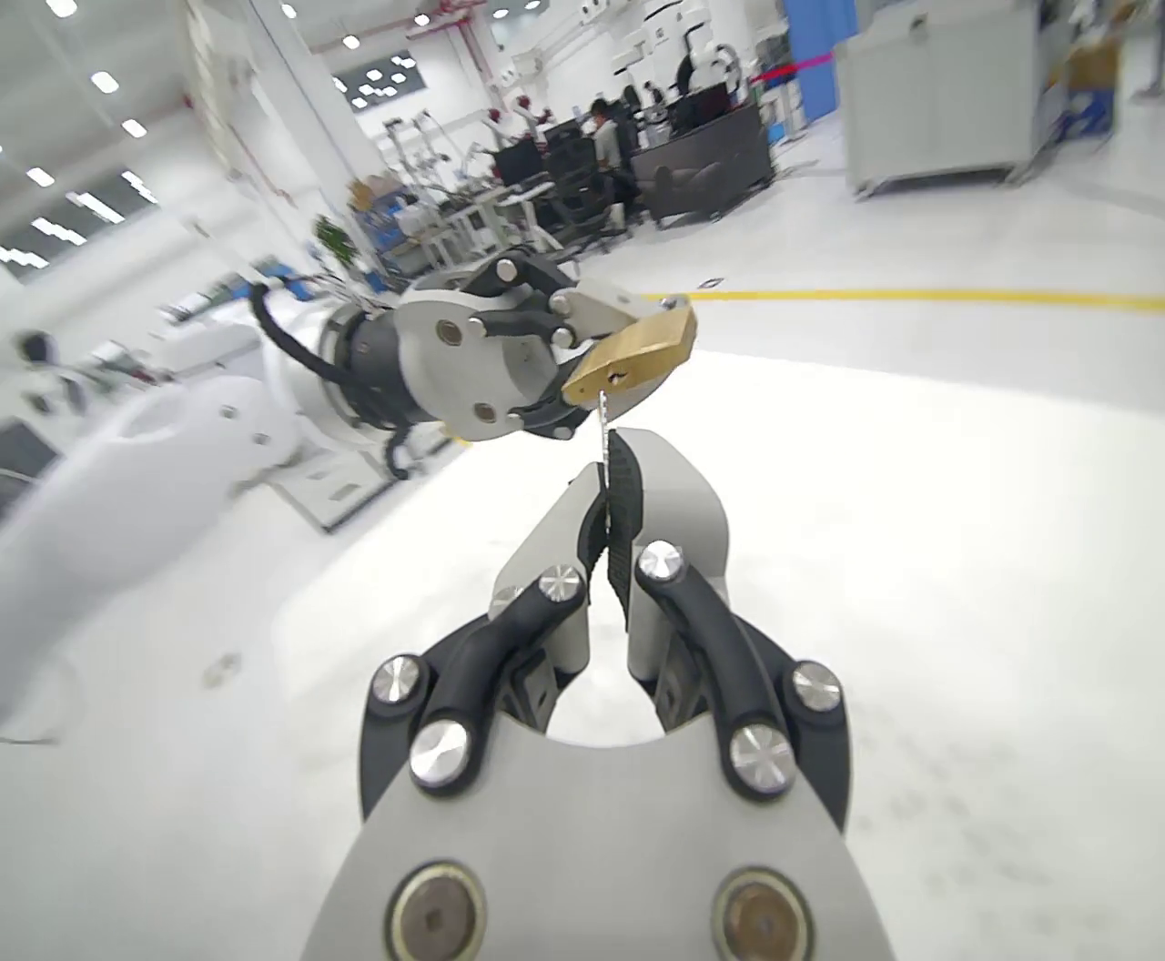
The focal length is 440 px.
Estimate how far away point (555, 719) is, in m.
0.286
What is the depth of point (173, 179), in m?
4.453
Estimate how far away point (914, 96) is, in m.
2.168
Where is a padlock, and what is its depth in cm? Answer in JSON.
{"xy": [636, 354], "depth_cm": 15.1}
